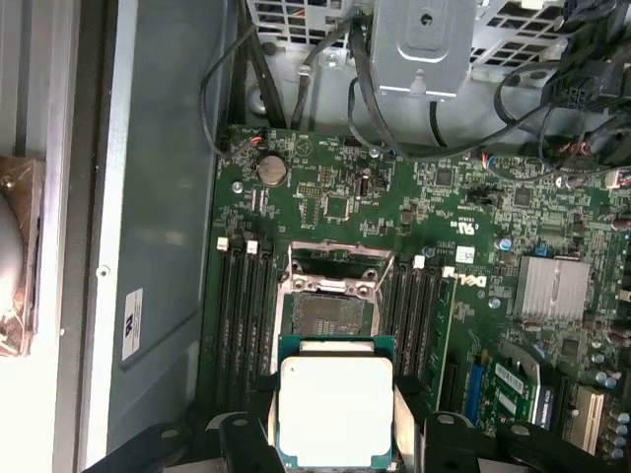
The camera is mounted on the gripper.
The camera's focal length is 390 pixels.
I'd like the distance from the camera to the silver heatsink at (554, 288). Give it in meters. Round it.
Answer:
0.28 m
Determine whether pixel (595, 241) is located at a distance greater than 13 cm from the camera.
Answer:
yes
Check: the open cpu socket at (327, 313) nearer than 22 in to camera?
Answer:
yes
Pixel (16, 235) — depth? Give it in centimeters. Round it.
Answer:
30 cm
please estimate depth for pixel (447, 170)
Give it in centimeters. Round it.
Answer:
28 cm
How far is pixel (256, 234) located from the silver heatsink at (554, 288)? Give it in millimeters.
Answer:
220 mm
